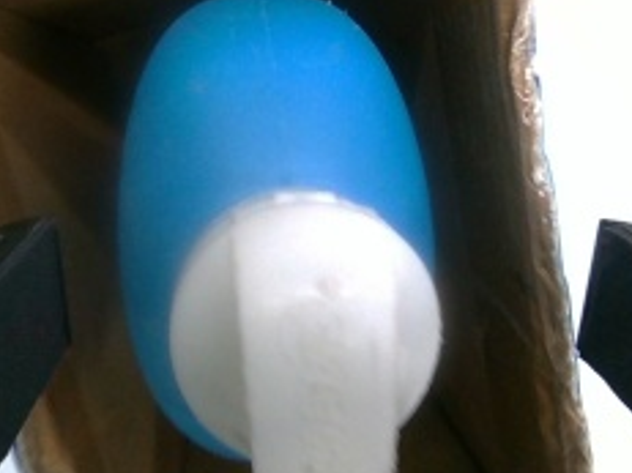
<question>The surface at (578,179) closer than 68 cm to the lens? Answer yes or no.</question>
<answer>Yes.</answer>
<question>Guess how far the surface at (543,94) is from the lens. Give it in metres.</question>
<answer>0.268 m.</answer>
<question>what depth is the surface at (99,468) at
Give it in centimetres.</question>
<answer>12.3 cm.</answer>
